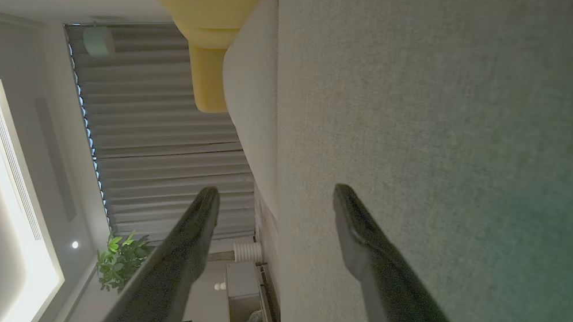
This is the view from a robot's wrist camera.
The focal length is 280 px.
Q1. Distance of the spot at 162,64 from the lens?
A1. 3.33 m

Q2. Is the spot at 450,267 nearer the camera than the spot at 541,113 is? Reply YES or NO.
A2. NO

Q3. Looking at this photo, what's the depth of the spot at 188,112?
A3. 3.55 m

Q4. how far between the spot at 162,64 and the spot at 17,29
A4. 1.39 m

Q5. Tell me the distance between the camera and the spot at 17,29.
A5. 2.62 m

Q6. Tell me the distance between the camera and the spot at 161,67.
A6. 3.33 m

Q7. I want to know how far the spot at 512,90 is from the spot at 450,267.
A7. 0.07 m

